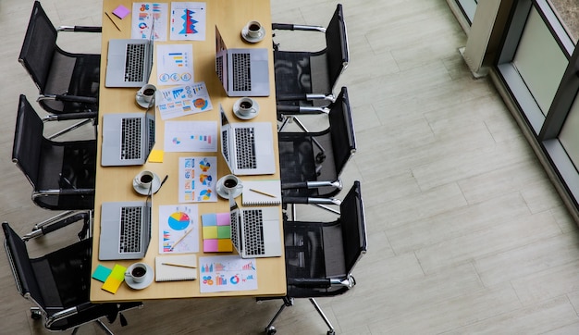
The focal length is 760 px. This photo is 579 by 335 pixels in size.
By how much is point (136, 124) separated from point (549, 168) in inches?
121

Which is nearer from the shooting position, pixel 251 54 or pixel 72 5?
pixel 251 54

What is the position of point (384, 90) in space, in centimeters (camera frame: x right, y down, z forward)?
(75, -61, 603)

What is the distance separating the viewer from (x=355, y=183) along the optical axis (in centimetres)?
447

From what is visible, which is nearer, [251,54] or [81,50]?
[251,54]

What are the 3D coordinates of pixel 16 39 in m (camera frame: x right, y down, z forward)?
(-2.22, -1.04, 6.17)

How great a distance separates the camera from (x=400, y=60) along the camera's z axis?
6184 millimetres

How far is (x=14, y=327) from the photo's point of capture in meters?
4.94

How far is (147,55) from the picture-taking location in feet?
16.2

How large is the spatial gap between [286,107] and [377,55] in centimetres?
140

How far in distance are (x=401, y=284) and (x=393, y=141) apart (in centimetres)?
116

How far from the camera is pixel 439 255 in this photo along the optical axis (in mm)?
5305

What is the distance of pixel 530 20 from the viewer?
561cm

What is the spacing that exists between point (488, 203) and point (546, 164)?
0.58m

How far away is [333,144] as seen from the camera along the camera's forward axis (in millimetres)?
5055

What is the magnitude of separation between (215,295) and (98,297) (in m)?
0.63

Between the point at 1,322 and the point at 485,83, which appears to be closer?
the point at 1,322

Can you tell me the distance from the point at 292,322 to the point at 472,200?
1.61 m

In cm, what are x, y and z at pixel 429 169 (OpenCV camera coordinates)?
(105, 2, 566)

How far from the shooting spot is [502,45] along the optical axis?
5852 millimetres

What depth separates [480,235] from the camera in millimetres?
5395
